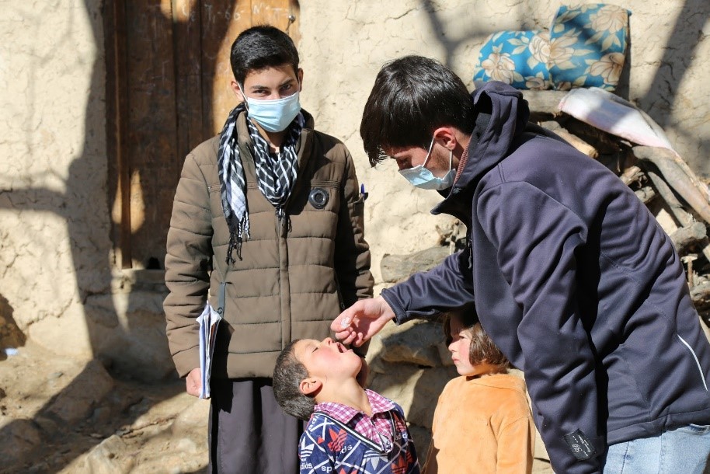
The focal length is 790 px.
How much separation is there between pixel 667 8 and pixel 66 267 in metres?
3.89

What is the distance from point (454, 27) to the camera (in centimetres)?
427

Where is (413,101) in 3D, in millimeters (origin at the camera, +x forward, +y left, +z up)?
(1779, -132, 304)

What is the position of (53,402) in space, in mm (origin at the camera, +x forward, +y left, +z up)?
(4770, 1816, -998)

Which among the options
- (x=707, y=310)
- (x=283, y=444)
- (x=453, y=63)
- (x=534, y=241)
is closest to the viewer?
(x=534, y=241)

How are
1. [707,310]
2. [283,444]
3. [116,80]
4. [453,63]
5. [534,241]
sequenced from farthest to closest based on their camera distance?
[116,80], [453,63], [707,310], [283,444], [534,241]

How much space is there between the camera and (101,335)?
5242 mm

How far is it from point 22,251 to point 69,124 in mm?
888

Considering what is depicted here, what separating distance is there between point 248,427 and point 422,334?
1397 millimetres

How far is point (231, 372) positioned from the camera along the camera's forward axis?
287cm

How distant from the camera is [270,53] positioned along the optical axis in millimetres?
2898

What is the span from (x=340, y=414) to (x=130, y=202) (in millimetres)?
3179

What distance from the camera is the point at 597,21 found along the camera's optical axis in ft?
12.1

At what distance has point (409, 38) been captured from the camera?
4379 millimetres

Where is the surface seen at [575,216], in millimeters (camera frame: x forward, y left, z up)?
(1553, -431, 40)

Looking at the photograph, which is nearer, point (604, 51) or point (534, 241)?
point (534, 241)

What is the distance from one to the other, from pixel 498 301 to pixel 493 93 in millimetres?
457

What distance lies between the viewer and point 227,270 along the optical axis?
2926 mm

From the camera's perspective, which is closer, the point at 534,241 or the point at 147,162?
the point at 534,241

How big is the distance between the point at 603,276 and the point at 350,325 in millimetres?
1032

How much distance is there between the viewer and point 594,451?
5.24 ft

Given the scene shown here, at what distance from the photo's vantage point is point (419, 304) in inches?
92.0
